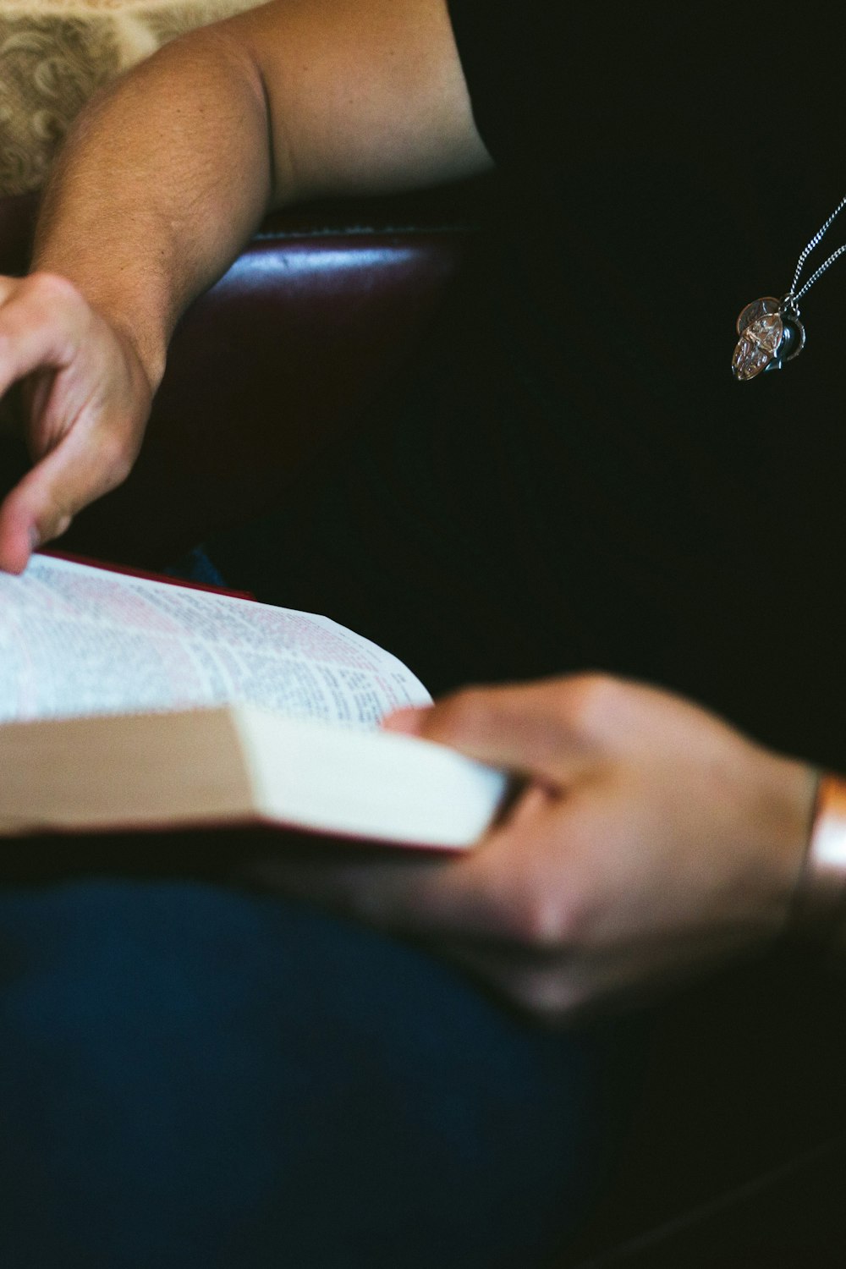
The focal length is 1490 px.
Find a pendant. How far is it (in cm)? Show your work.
Pixel: (767, 337)
Edges: (739, 382), (792, 296)
Span in pixels = √((792 - 739)² + (382 - 296)²) = 101 px
Actual span ≈ 3.0 cm
Depth = focal length × actual span / span in pixels = 1490 × 3.0 / 101 = 44.3 cm
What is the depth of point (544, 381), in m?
0.49
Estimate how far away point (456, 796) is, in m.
0.30
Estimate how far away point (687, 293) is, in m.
0.47
